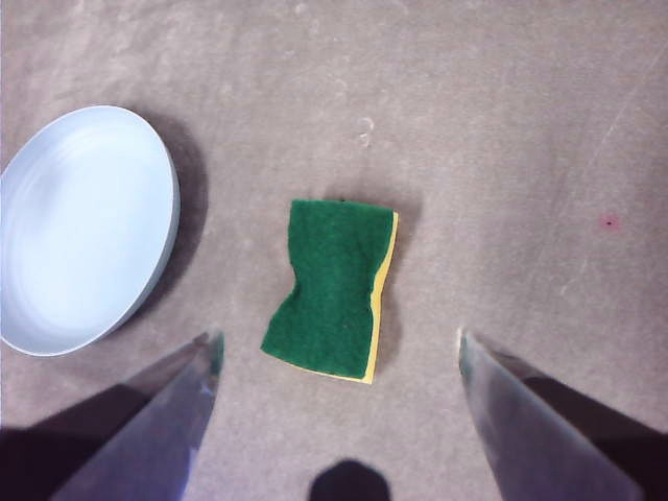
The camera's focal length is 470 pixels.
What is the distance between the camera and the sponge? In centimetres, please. 26.1
